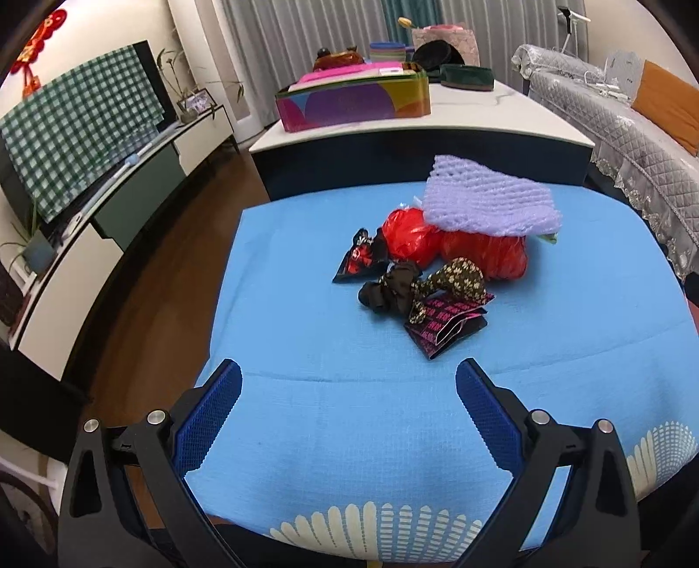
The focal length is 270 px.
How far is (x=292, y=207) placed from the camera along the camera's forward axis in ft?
1.364

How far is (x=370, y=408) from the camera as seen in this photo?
0.211 meters

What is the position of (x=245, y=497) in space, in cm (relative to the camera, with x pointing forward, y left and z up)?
(16.8, 9.2, -18.7)

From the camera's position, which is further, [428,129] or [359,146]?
[359,146]

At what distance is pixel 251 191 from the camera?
1211 millimetres

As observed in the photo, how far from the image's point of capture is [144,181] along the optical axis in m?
0.876

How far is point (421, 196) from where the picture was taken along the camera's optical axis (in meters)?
0.369

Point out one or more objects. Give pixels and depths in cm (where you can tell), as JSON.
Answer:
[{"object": "blue tablecloth", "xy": [306, 393], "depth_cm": 22.8}, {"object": "black-and-pink packet", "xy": [446, 326], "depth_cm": 20.7}, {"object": "TV cabinet", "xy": [109, 227]}, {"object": "black-and-red packet", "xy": [361, 260], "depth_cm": 29.2}, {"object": "colourful tin box", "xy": [354, 98], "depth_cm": 33.3}, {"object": "purple foam net", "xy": [489, 201]}]

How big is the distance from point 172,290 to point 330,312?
2.881ft

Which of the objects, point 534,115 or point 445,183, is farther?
point 534,115

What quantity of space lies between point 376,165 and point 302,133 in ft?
0.437

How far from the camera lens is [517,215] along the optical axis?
0.200 meters

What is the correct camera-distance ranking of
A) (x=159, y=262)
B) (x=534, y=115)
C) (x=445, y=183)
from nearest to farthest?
(x=445, y=183), (x=534, y=115), (x=159, y=262)

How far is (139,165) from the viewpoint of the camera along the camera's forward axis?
2.744ft

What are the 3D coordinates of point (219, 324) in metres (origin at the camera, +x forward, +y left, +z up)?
(0.311, 0.165, -0.050)

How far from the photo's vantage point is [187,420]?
0.208ft

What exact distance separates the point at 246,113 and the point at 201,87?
16.15 inches

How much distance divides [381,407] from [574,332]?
0.698 feet
